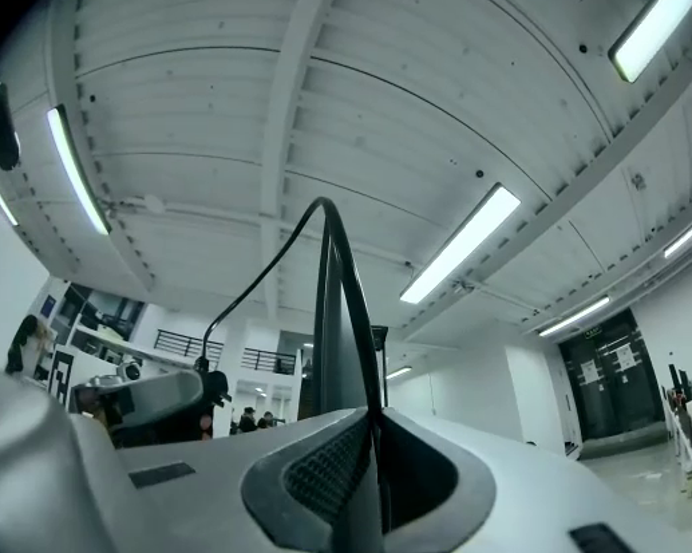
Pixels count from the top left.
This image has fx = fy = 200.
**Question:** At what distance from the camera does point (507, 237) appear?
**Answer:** 1.51 m

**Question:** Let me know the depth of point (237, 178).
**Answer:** 1.39 m

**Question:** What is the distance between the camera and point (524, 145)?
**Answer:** 0.93 m

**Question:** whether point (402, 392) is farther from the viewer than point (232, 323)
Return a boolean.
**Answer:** true

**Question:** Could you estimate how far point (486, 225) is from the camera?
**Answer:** 1.02 m

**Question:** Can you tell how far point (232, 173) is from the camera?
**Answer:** 1.35 m

